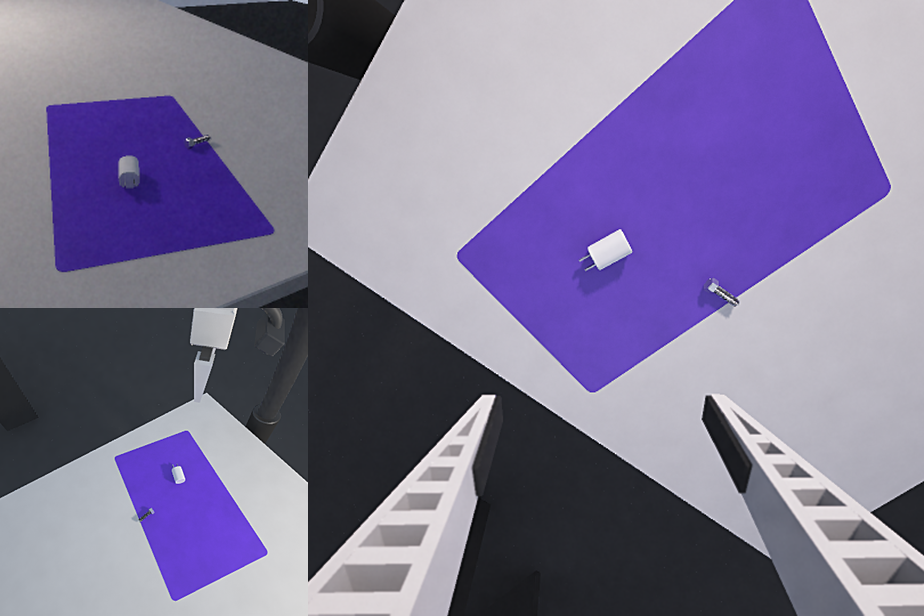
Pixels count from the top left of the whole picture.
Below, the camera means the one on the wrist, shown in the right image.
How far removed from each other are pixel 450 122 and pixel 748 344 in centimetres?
43.3

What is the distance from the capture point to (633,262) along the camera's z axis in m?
0.421

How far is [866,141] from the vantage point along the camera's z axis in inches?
15.64

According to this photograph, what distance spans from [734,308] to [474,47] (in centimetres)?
39.6

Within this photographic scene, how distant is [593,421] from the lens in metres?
0.510

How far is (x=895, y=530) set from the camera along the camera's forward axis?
182.9cm

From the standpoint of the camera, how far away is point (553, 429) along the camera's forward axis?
140.0cm

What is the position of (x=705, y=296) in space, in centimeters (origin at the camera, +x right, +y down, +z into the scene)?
(10.8, -1.3, 44.9)

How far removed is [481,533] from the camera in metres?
1.399

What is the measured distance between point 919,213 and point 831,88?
17.9 cm

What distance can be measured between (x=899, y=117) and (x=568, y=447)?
1.388 metres

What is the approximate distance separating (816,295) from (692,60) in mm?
302

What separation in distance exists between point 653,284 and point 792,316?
18.5 cm

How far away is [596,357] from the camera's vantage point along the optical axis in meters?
0.468

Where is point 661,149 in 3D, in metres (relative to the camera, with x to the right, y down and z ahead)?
(0.046, -0.165, 0.376)

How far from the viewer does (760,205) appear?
41.1cm

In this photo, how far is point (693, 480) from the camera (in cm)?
57.5

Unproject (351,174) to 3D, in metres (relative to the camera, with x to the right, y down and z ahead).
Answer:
(-0.280, -0.142, 0.349)
